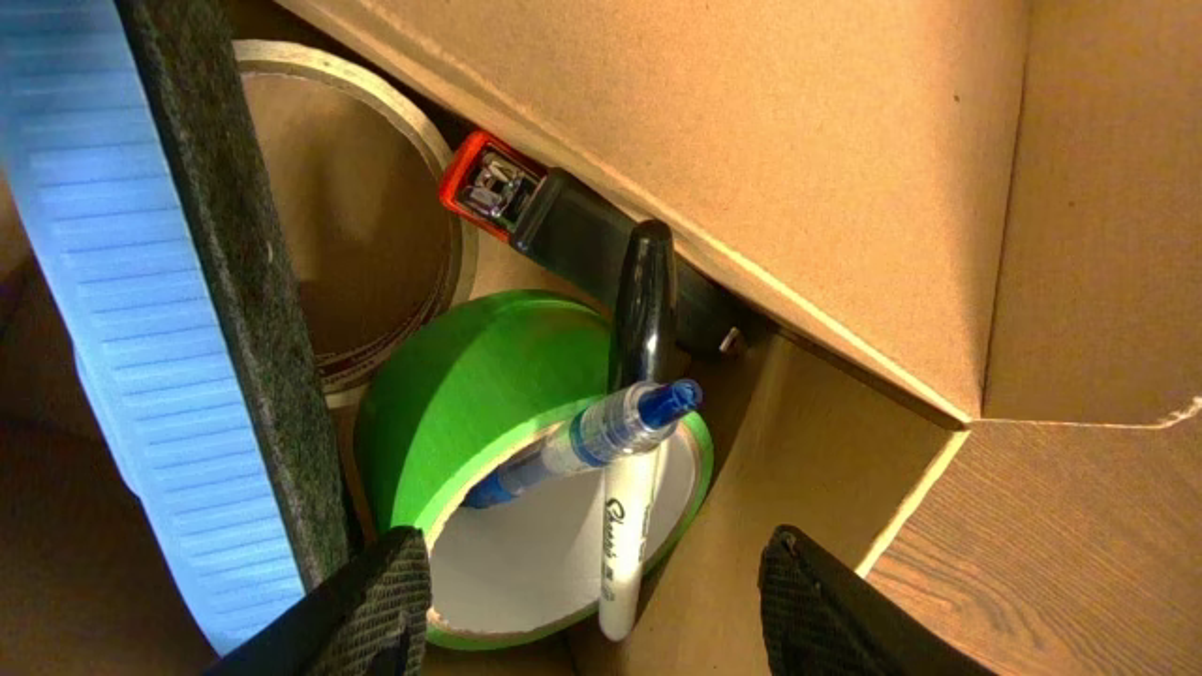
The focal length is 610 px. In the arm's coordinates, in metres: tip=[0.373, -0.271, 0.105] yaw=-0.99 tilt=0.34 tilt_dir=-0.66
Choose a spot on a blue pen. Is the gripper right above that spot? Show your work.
Blue pen: pixel (620, 429)
Spot straight below the gripper: (538, 436)
Error right in the picture: about 0.011 m
Error up in the picture: about 0.011 m
Picture right, in the arm's axes = (cos(yaw), sin(yaw)) = (cos(-0.99), sin(-0.99)) = (0.549, -0.836)
Picture up, in the arm's axes = (-sin(yaw), cos(yaw)) = (0.836, 0.549)
Move = error right * picture right + error up * picture up = 0.011 * (0.549, -0.836) + 0.011 * (0.836, 0.549) = (0.015, -0.003) m
Goal = tip + move = (0.373, -0.271) + (0.015, -0.003) = (0.388, -0.274) m
Distance to move = sqrt(0.015^2 + (-0.003)^2) = 0.015 m
Lined up (within 0.02 m)? 0.015 < 0.02, so yes
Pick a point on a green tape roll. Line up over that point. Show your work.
Green tape roll: pixel (494, 374)
Spot straight below the gripper: (538, 436)
Error right in the picture: about -0.007 m
Error up in the picture: about 0.008 m
Picture right, in the arm's axes = (cos(yaw), sin(yaw)) = (cos(-0.99), sin(-0.99)) = (0.549, -0.836)
Picture up, in the arm's axes = (-sin(yaw), cos(yaw)) = (0.836, 0.549)
Move = error right * picture right + error up * picture up = -0.007 * (0.549, -0.836) + 0.008 * (0.836, 0.549) = (0.003, 0.010) m
Goal = tip + move = (0.373, -0.271) + (0.003, 0.010) = (0.376, -0.261) m
Distance to move = sqrt(0.003^2 + 0.010^2) = 0.010 m
Lined up already (within 0.02 m)? 0.010 < 0.02, so yes
